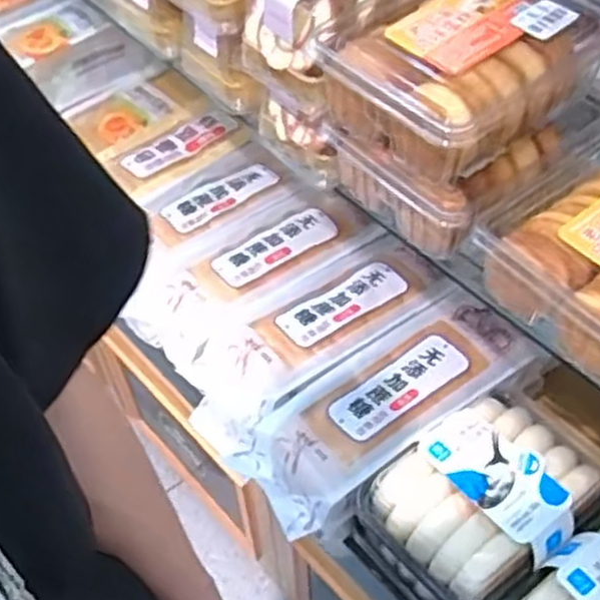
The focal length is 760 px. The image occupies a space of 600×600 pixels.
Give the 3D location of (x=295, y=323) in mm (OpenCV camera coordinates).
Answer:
(-4, 28, 800)

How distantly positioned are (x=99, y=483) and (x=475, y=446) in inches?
15.45

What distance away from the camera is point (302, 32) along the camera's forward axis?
0.592 m

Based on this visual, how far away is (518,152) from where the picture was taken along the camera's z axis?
577mm

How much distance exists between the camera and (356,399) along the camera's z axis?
74.5 cm

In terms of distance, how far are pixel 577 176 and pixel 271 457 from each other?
0.367m

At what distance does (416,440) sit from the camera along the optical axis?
0.691 meters

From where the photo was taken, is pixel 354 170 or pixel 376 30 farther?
pixel 354 170

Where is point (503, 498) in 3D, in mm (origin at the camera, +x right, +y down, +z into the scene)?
(177, 174, 641)

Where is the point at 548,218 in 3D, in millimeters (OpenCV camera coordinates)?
(170, -51, 538)

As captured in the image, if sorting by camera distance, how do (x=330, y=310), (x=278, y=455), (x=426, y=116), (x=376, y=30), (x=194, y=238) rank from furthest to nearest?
(x=194, y=238) → (x=330, y=310) → (x=278, y=455) → (x=376, y=30) → (x=426, y=116)

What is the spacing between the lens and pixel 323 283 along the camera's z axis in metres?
0.843

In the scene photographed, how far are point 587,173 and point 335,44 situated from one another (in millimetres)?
199

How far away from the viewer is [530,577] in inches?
24.26

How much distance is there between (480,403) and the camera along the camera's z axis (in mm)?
730

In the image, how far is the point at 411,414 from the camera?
0.725 m

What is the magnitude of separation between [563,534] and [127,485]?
406 millimetres

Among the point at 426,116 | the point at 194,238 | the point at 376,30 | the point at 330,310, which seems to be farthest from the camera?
the point at 194,238

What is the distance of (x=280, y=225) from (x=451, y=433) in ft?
1.089

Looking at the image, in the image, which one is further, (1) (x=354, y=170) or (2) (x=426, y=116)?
(1) (x=354, y=170)

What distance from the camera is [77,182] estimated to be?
0.332 meters

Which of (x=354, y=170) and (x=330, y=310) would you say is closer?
(x=354, y=170)

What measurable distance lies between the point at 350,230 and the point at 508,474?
1.177 feet
